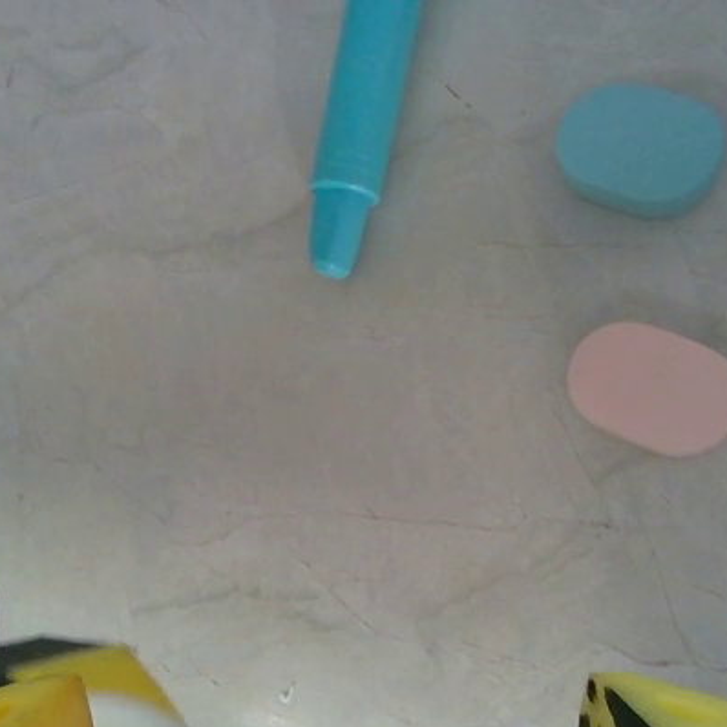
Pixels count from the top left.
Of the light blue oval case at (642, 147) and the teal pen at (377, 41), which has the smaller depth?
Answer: The light blue oval case.
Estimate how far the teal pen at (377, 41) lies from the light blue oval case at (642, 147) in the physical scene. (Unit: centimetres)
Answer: 12.1 centimetres.
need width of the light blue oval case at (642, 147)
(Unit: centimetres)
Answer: 6.0 centimetres.
